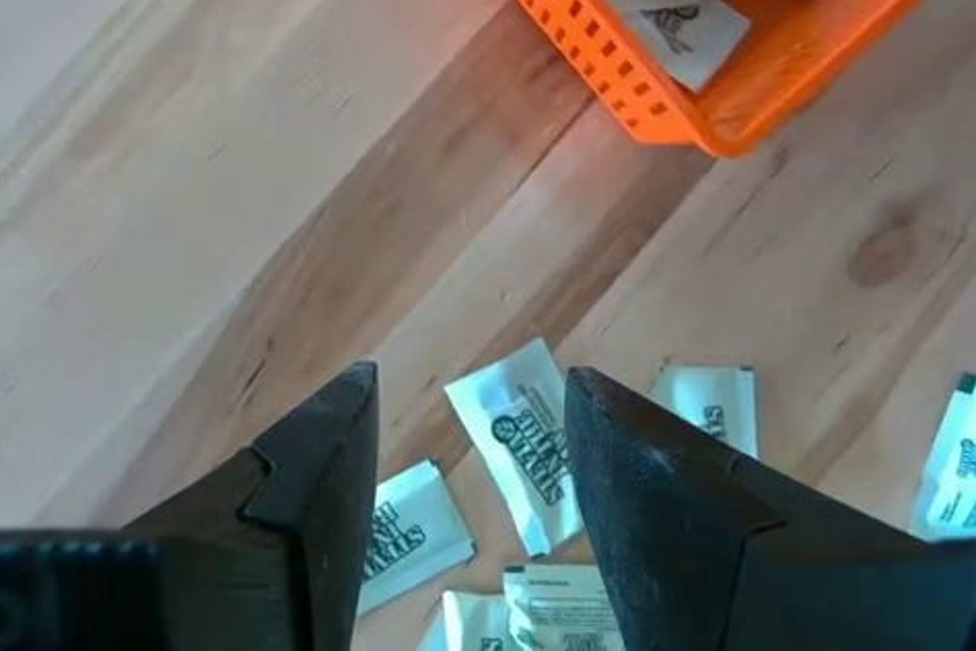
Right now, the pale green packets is 11.0 centimeters from the gripper tips.
